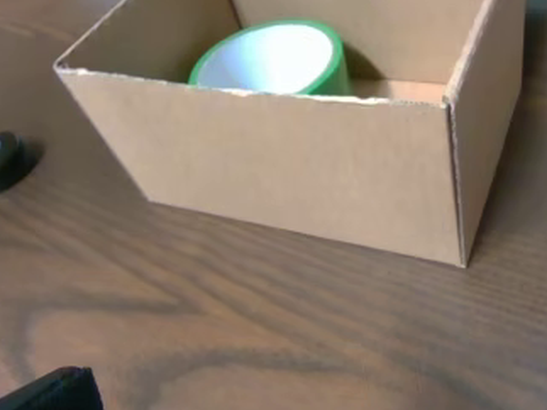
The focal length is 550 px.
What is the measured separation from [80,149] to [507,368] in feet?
1.015

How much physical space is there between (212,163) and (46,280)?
0.125 m

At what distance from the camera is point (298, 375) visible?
0.236 metres

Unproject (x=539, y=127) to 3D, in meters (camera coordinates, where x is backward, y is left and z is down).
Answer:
(-0.286, -0.147, -0.043)

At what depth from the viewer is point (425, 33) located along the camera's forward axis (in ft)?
1.025

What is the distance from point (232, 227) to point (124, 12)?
123mm

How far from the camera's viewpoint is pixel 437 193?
0.687 feet

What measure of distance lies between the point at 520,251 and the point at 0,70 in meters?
0.463

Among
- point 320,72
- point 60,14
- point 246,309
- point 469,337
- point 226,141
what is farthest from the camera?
point 60,14

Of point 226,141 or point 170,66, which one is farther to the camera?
point 170,66

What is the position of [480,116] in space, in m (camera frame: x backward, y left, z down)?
(-0.214, -0.084, -0.036)

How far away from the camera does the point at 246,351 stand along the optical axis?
0.827ft

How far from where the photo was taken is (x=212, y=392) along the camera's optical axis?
244mm

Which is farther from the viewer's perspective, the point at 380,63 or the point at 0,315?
the point at 380,63

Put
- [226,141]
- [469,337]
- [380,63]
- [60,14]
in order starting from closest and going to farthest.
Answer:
[469,337]
[226,141]
[380,63]
[60,14]

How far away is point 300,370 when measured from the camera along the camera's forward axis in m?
0.238

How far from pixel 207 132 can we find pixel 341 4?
0.448 ft

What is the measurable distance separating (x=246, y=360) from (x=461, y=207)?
0.117 m

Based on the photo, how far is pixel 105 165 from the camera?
377mm

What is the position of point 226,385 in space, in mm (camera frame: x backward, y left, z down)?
(-245, 20, 79)

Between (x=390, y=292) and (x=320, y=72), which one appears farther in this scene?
(x=320, y=72)

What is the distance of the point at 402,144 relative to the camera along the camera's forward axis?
19.7 centimetres

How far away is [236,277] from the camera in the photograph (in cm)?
28.2
